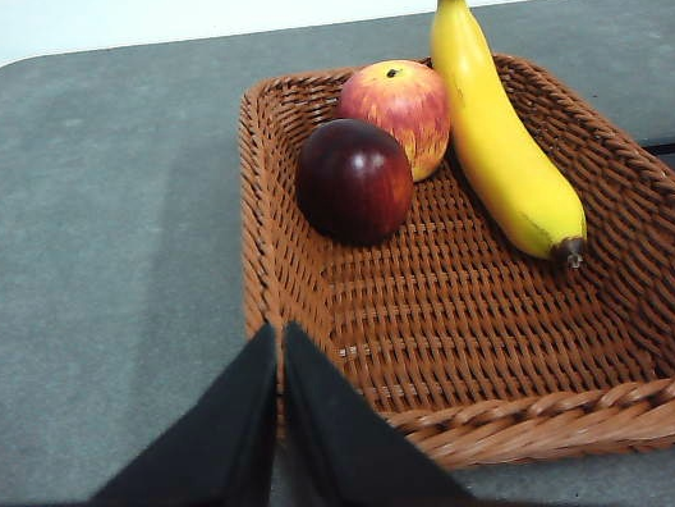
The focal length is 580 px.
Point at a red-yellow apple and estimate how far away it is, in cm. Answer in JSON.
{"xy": [398, 110], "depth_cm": 32.9}
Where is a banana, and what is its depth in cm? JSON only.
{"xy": [494, 135], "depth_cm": 32.2}
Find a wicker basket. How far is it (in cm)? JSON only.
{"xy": [464, 316], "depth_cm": 27.2}
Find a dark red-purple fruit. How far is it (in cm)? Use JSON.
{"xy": [354, 182], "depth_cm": 29.3}
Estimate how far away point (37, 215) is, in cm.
38.9
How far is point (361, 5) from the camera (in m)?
0.699
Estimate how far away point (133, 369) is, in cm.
27.0
